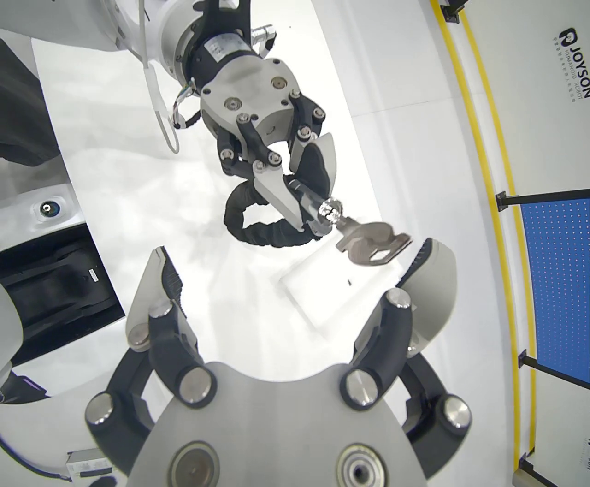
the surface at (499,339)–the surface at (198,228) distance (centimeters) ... 255
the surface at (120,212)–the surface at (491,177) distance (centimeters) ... 234
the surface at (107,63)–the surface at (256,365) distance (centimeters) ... 66
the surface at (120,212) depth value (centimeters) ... 40
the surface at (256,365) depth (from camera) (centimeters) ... 47
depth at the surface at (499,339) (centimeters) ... 170
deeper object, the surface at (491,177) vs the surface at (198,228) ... surface at (491,177)
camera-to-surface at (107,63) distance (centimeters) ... 38
